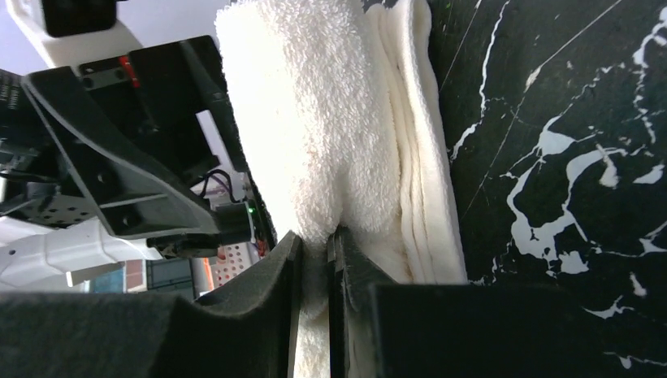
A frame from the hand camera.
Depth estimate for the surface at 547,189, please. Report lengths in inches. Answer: 4.0 in
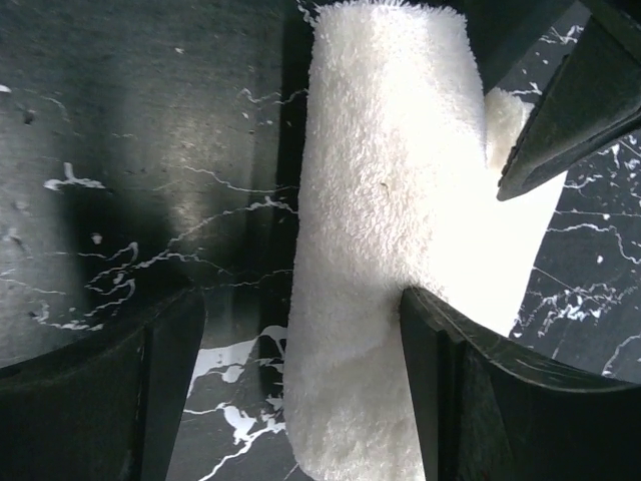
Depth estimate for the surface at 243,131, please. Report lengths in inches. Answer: 6.2 in
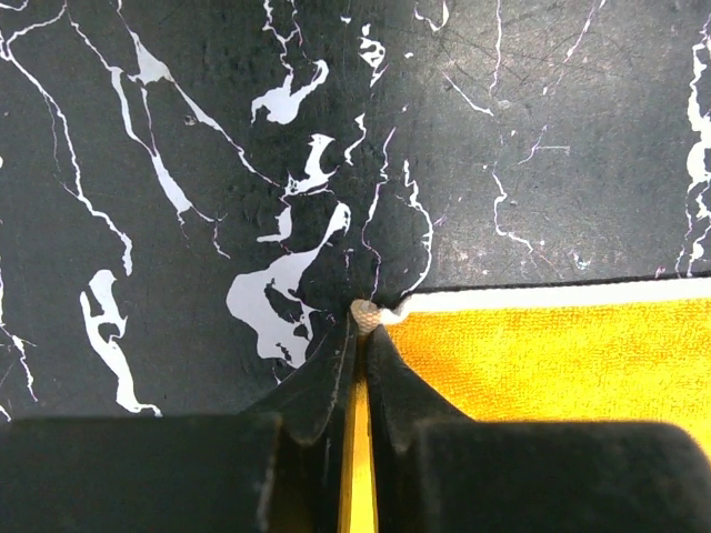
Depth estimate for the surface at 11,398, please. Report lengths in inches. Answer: 6.4 in
